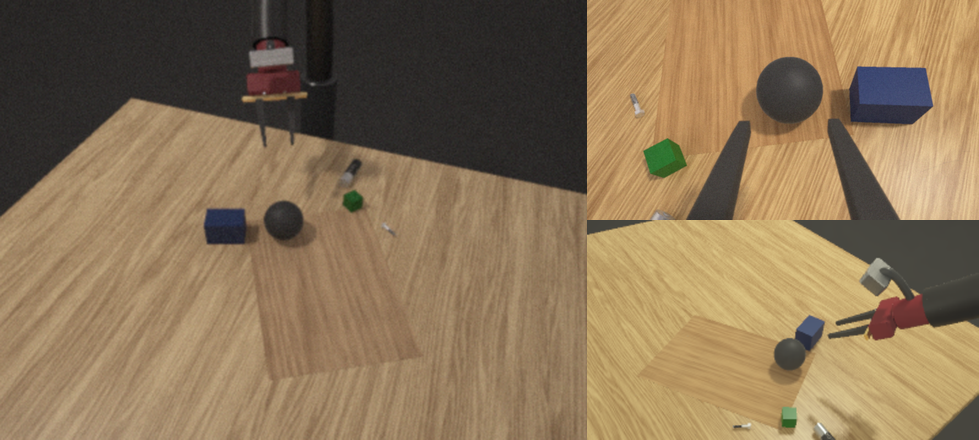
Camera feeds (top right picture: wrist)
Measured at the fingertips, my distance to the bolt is 23.6 cm.
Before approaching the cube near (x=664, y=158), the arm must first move 11.8 cm left and 8.7 cm down.
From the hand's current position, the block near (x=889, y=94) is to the right.
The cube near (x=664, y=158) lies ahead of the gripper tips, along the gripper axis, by 7.7 cm.
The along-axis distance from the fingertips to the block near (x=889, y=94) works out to 10.1 cm.
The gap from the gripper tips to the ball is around 9.3 cm.
